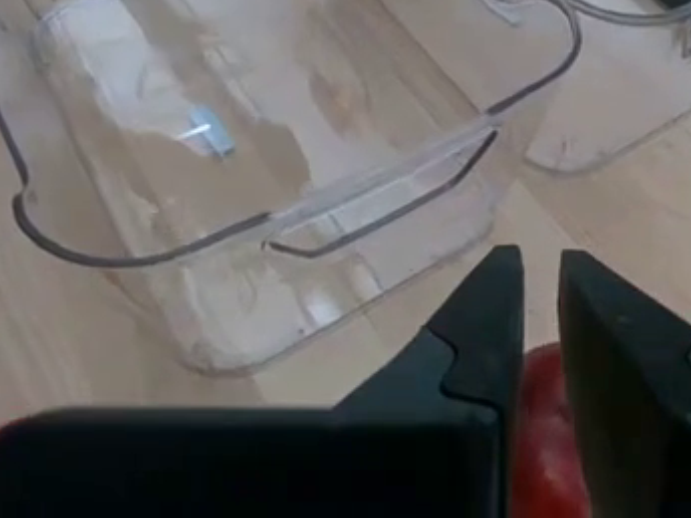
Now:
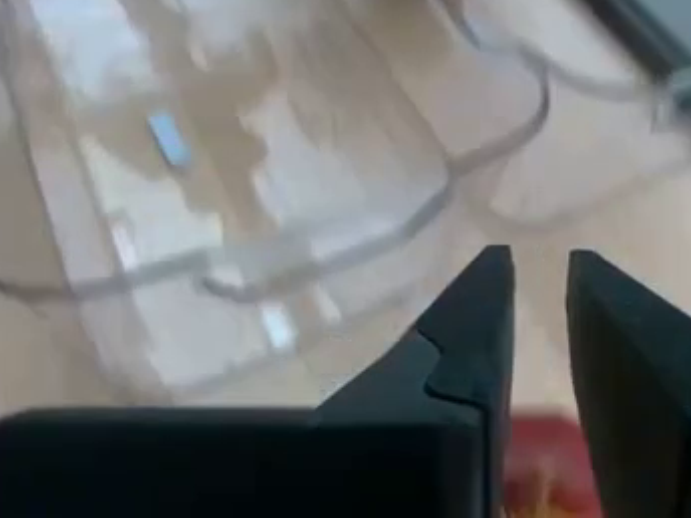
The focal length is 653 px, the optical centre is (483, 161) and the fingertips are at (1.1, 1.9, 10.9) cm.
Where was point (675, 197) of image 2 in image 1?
out of view
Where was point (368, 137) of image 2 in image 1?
[399, 102]
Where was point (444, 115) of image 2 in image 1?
[471, 71]
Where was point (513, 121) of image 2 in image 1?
[545, 63]
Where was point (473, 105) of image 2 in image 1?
[500, 55]
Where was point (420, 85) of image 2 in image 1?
[442, 45]
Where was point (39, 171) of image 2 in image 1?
[97, 176]
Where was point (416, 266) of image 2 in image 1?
[468, 213]
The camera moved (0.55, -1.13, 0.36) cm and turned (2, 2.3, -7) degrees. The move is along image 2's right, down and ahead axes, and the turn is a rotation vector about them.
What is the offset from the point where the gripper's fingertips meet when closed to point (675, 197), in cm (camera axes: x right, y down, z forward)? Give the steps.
Same point in image 1: out of view, so can't triangulate
Estimated depth ~ 34.7 cm
Right of the camera = (x - centre x) * depth / focal length = (675 - 483) * 34.7 / 653 = 10.2 cm
Down from the camera = (y - centre y) * depth / focal length = (197 - 161) * 34.7 / 653 = 1.9 cm
From the fingertips = (right, down, depth) - fingertips = (10.2, 1.9, 34.7) - (1.1, 1.9, 10.9) = (9.1, 0.0, 23.8) cm
Between the fingers? no
